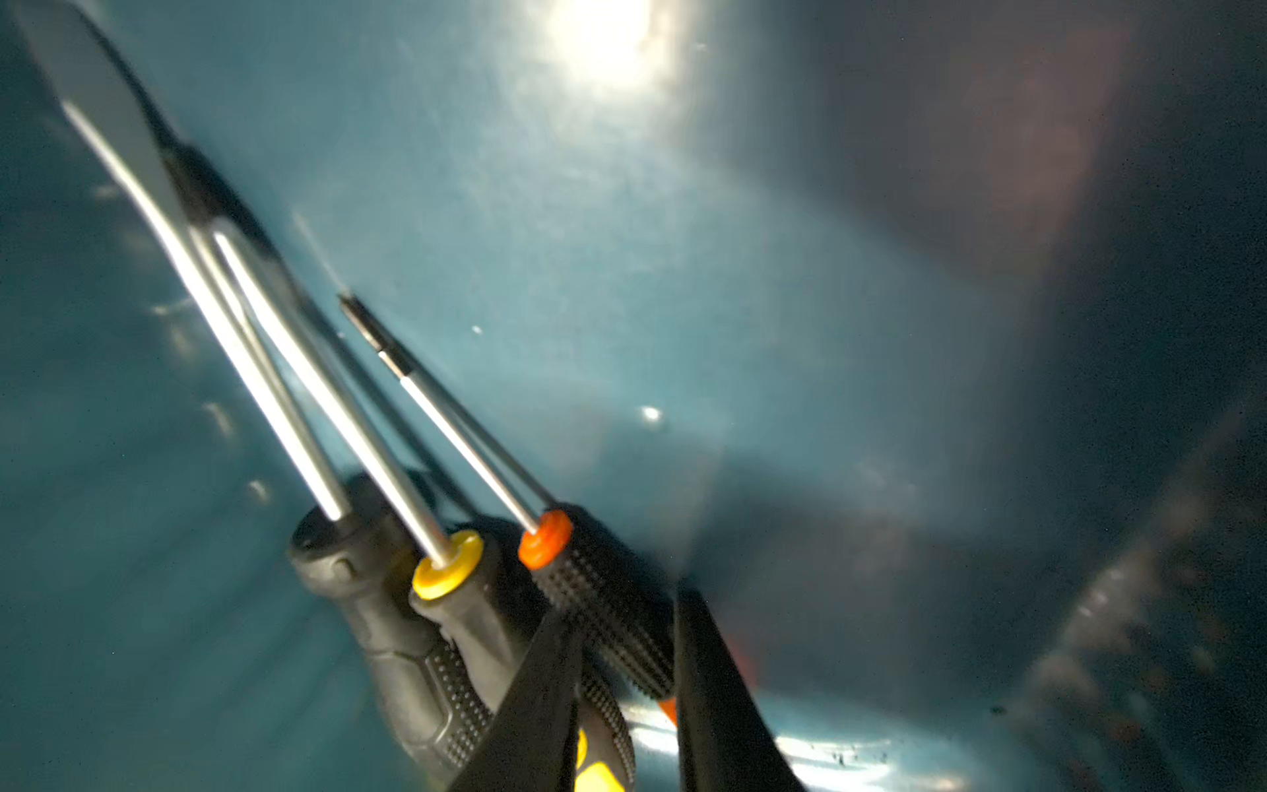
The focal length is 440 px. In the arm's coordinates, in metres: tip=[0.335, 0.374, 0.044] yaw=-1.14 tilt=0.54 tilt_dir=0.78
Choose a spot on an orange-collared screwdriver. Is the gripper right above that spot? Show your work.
Orange-collared screwdriver: at (545, 538)
Where the gripper would land: (647, 641)
Gap right in the image ≈ -0.019 m
Gap up in the image ≈ 0.022 m
Image right, in the arm's axes = (cos(yaw), sin(yaw)) = (cos(-1.14), sin(-1.14)) = (0.418, -0.909)
Image up, in the arm's axes = (-sin(yaw), cos(yaw)) = (0.909, 0.418)
Move = gap right × image right + gap up × image up = -0.019 × (0.418, -0.909) + 0.022 × (0.909, 0.418) = (0.012, 0.026) m
New position = tip + move = (0.335, 0.374) + (0.012, 0.026) = (0.347, 0.400) m
Distance to move = √(0.012² + 0.026²) = 0.029 m
Lined up (within 0.02 m)? 0.029 ≥ 0.02, so no
